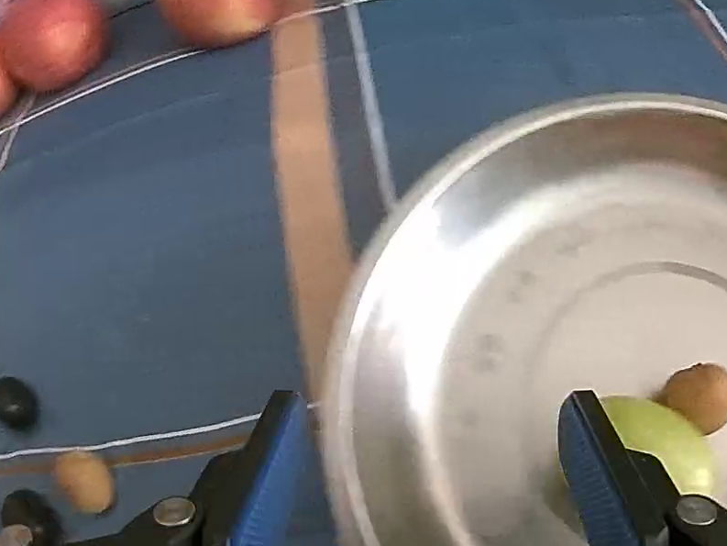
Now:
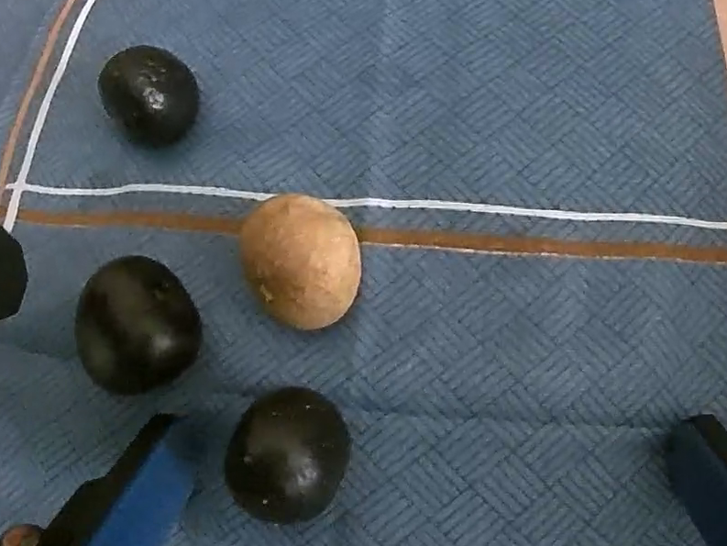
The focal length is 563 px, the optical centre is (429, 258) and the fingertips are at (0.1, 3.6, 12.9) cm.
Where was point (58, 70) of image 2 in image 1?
out of view
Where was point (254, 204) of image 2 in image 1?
[67, 453]
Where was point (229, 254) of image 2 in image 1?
[52, 481]
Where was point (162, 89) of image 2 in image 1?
[15, 401]
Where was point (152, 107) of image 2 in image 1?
[12, 413]
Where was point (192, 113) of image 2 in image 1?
[33, 409]
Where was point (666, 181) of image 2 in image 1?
[256, 394]
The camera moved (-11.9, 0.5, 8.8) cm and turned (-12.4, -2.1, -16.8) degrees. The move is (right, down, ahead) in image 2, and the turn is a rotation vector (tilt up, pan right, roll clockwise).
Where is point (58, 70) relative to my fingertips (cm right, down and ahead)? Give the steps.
In image 1: out of view, so can't triangulate
Depth: about 13.5 cm
Right of the camera: about -11.1 cm
Down from the camera: about -5.6 cm
Offset = (right, down, depth) - fingertips = (-11.1, -5.6, 13.5) - (0.1, 3.6, 12.9) = (-11.2, -9.2, 0.6) cm
If I closed now, would that point be between the fingertips? no
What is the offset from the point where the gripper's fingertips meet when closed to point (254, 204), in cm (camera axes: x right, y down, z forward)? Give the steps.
In image 1: (67, 453)
Lens distortion: too large to triangulate
Depth: about 12.1 cm
Right of the camera = (x - centre x) * depth / focal length = (254 - 429) * 12.1 / 563 = -3.8 cm
Down from the camera = (y - centre y) * depth / focal length = (204 - 258) * 12.1 / 563 = -1.2 cm
Offset = (right, down, depth) - fingertips = (-3.8, -1.2, 12.1) - (0.1, 3.6, 12.9) = (-3.9, -4.8, -0.8) cm
If I closed now, would that point be between the fingertips? no
